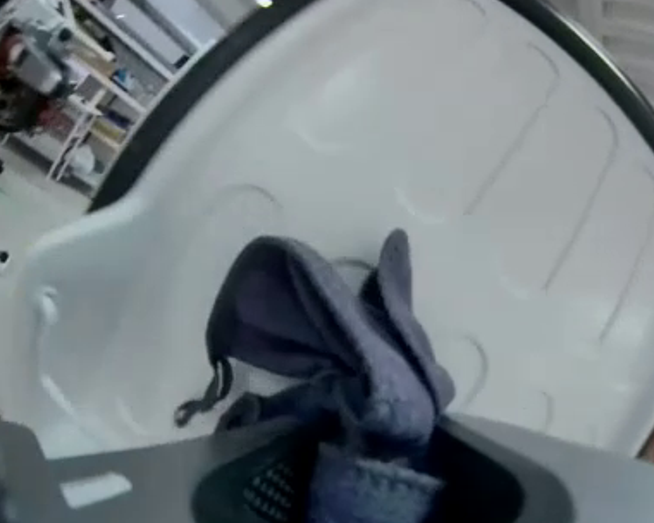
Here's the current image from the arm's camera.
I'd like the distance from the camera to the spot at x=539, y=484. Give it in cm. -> Somewhere near 3.5 cm.
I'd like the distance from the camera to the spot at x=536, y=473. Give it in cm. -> Somewhere near 3.9 cm.
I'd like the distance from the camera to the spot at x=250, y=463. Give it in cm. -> Somewhere near 6.1 cm.
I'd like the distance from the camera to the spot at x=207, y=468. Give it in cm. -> Somewhere near 5.3 cm.
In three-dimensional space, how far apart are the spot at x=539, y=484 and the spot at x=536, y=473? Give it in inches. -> Around 0.2 in, point to point.
